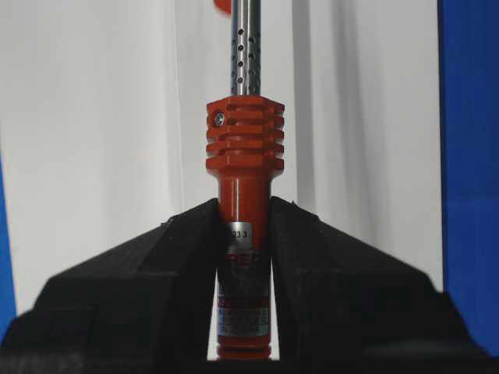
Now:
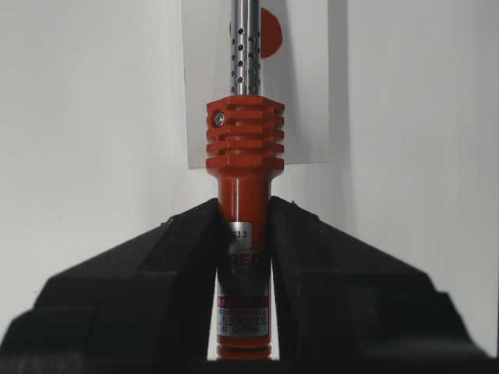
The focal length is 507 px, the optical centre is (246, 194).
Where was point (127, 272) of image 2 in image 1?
on the gripper
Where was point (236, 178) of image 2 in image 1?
moved
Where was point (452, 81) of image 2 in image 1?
[397, 161]
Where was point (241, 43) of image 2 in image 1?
moved
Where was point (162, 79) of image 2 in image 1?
[162, 163]
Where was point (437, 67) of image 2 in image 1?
[384, 150]
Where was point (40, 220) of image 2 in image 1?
hidden
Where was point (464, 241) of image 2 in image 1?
hidden
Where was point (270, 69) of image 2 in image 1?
hidden
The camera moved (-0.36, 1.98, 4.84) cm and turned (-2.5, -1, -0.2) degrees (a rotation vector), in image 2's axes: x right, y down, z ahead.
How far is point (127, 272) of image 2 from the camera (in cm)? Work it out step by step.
Match in image 1: it moves with the camera, so can't triangulate
Depth by eye ~ 8.4 cm
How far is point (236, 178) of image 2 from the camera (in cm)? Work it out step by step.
Match in image 1: it moved, so can't triangulate
Depth by eye ~ 14.9 cm
